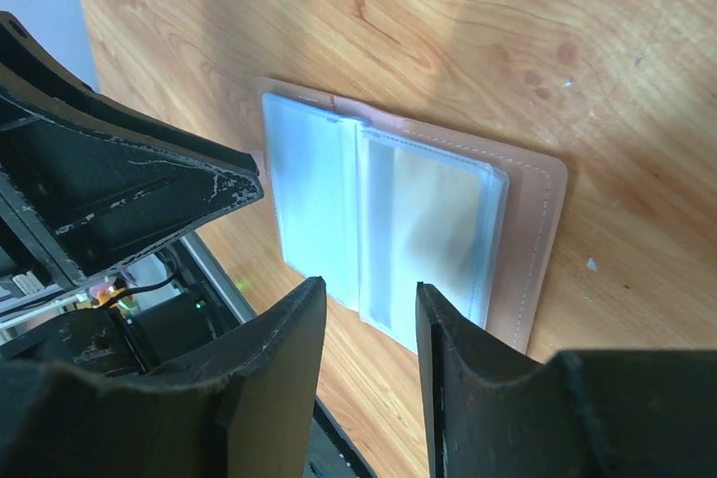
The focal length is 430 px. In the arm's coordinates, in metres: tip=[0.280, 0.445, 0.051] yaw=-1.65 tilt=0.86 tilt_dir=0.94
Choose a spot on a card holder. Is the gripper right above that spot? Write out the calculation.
Card holder: at (535, 171)
Where the gripper would land: (423, 258)
Error right in the picture ≈ 0.041 m
Error up in the picture ≈ 0.045 m
Picture right, in the arm's axes = (cos(yaw), sin(yaw)) = (cos(-1.65), sin(-1.65)) = (-0.079, -0.997)
Picture up, in the arm's axes = (-sin(yaw), cos(yaw)) = (0.997, -0.079)
Move = error right * picture right + error up * picture up = 0.041 * (-0.079, -0.997) + 0.045 * (0.997, -0.079) = (0.042, -0.044) m
New position = tip + move = (0.280, 0.445) + (0.042, -0.044) = (0.322, 0.401) m
Length of the move = sqrt(0.042^2 + (-0.044)^2) = 0.061 m
Lined up (within 0.02 m)? 0.061 >= 0.02, so no
